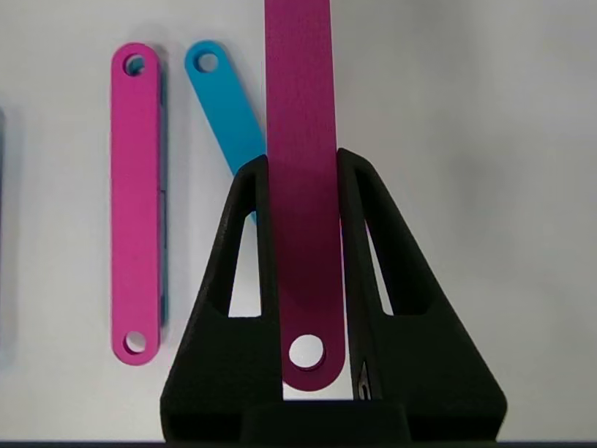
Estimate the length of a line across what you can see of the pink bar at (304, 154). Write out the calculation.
True size ≈ 1.8 cm
Endpoints: (267, 157), (336, 153)
Size in pixels = √((336 - 267)² + (157 - 153)²) = 69 px
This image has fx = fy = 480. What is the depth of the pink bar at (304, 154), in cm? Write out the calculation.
Distance = focal length × true size / size in pixels = 480 × 1.8 / 69 = 12.5 cm
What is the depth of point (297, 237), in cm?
12.5
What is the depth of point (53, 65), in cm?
20.8
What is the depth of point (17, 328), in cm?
20.9
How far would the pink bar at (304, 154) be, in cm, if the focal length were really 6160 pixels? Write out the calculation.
Distance = focal length × true size / size in pixels = 6160 × 1.8 / 69 = 160.7 cm
